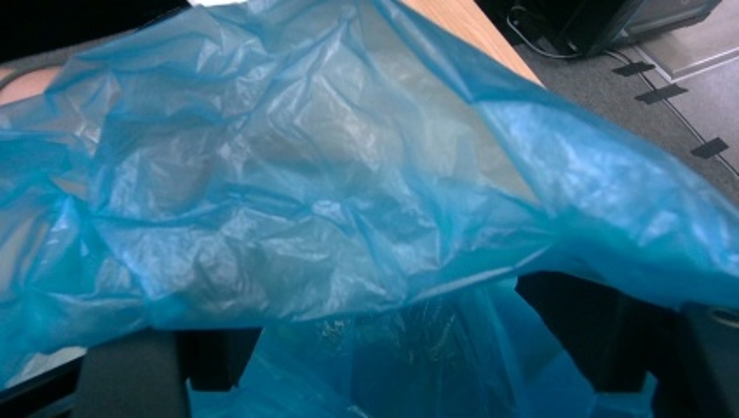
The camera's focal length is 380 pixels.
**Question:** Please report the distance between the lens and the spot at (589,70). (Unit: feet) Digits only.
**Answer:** 4.6

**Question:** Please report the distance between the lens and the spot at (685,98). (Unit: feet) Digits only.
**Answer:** 4.5

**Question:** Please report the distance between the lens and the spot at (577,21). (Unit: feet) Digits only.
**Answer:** 4.1

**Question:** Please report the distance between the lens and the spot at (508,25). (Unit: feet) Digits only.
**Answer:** 4.5

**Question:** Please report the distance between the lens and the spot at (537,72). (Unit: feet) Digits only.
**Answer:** 4.4

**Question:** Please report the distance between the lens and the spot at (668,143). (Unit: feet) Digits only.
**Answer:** 4.2

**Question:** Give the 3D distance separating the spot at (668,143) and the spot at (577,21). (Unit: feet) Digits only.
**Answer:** 1.7

